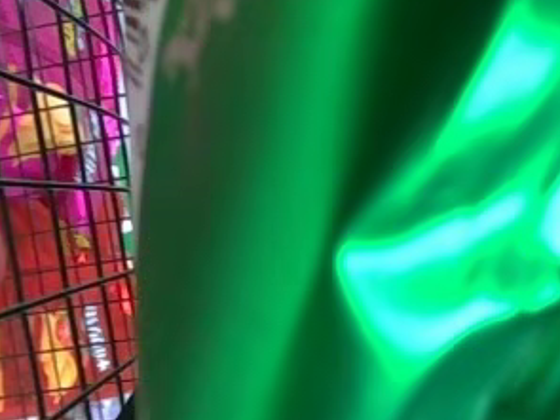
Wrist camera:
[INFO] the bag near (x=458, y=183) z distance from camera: 5 centimeters
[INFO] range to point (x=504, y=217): 5 centimeters
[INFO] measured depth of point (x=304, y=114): 5 centimeters
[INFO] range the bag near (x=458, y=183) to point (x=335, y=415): 2 centimeters
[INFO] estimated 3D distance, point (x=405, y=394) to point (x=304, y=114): 2 centimeters
